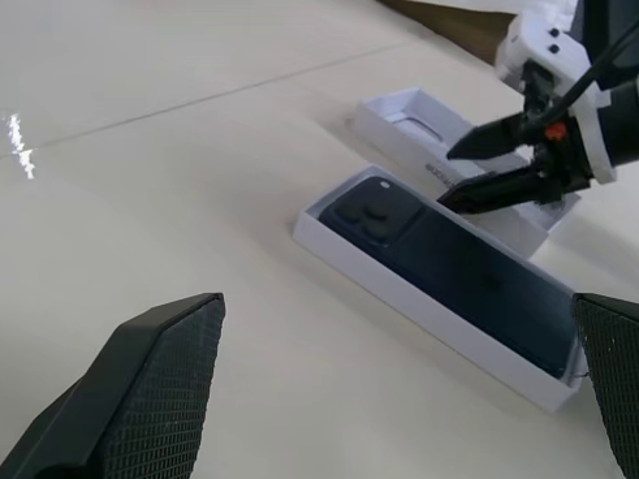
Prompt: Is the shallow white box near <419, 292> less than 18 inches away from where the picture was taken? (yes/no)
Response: yes

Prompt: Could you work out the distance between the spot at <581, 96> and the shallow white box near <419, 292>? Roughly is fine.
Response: 6 inches

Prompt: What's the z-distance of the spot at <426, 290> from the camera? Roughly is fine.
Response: 10 inches

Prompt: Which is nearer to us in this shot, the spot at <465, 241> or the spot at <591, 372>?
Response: the spot at <591, 372>

